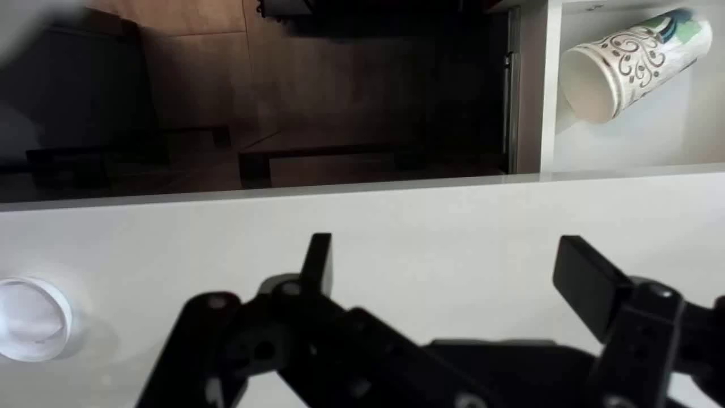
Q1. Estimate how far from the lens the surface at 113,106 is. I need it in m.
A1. 1.129

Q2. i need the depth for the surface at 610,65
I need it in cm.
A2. 50.2

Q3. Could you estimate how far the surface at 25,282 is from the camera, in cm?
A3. 46.7

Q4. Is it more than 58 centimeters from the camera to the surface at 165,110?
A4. yep

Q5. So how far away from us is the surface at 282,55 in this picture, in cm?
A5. 121.4

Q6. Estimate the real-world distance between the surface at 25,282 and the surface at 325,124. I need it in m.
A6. 0.904

